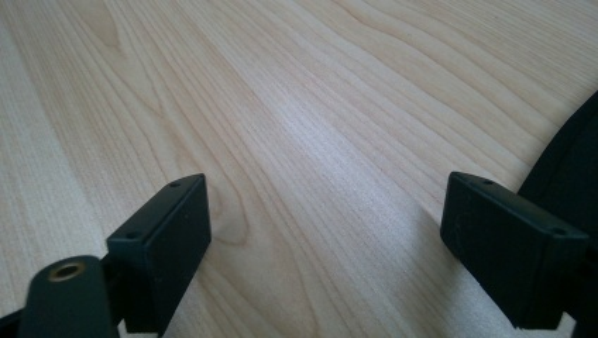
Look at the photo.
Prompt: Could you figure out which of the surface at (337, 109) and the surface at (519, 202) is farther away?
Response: It would be the surface at (337, 109).

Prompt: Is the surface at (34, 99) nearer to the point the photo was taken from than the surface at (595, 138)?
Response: No

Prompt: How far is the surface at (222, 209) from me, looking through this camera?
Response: The camera is 107 mm from the surface at (222, 209).

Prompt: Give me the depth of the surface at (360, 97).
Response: About 133 mm from the camera.

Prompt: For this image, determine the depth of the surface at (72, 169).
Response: Roughly 114 mm.

